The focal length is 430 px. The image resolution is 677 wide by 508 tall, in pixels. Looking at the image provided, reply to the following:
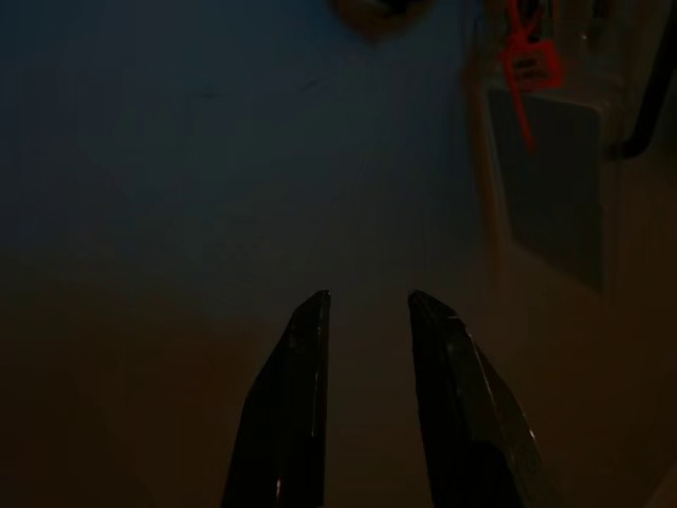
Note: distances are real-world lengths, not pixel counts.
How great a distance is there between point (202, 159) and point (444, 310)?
9.2 centimetres

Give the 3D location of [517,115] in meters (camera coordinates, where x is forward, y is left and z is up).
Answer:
(0.165, -0.070, 0.055)

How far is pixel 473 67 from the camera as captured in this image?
0.166 m

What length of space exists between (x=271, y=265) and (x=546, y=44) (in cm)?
12.5

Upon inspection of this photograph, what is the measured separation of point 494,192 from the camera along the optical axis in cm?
19.8

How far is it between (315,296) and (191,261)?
0.220ft

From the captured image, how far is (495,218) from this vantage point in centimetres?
20.5

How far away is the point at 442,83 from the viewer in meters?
0.165

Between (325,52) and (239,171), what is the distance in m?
0.050

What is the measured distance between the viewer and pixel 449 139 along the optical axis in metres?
0.178

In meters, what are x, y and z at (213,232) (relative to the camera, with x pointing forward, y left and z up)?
(0.150, 0.045, 0.008)

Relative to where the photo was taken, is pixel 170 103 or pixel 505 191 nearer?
pixel 170 103

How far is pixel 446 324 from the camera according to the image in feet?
0.293

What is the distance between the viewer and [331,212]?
0.167m

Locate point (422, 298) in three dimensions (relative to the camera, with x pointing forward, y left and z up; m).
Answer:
(0.104, -0.020, -0.011)

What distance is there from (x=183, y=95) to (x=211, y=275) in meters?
0.062

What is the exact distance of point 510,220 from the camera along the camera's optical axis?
204 mm

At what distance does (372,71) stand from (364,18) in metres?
0.017

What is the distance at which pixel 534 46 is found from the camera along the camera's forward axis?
14.7 centimetres
